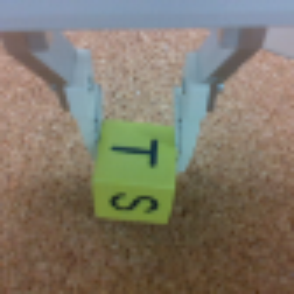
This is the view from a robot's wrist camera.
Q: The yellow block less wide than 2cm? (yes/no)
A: no
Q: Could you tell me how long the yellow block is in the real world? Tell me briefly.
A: About 4.9cm, I think.
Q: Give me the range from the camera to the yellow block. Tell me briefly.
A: Roughly 16.4cm.
